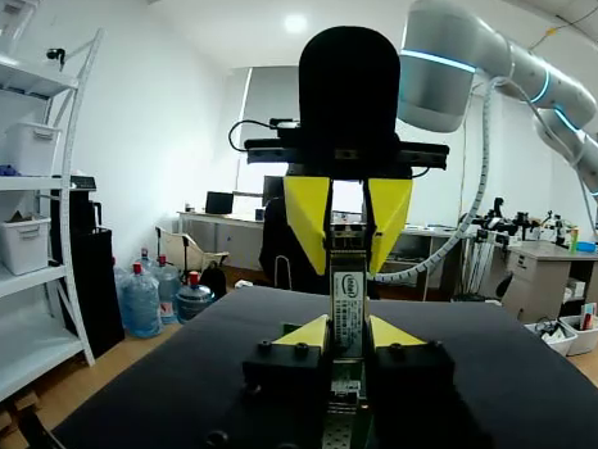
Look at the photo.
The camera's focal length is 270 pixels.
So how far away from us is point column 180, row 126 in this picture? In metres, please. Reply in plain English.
Point column 180, row 126 sits 2.50 metres from the camera.
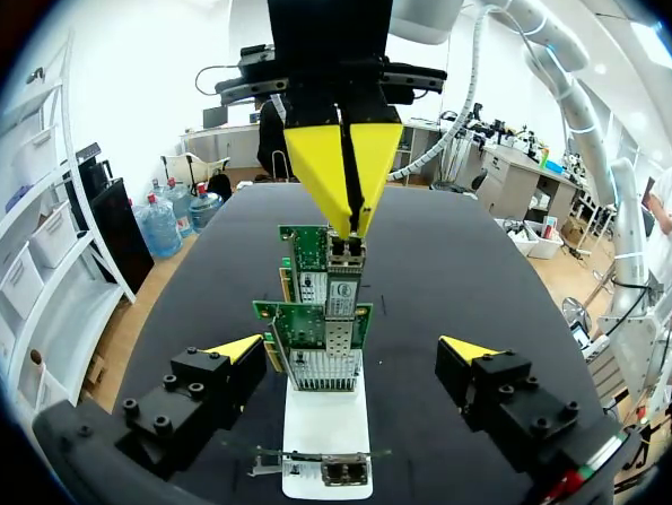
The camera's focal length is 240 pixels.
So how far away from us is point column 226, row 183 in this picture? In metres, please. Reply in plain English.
Point column 226, row 183 sits 1.89 metres from the camera.
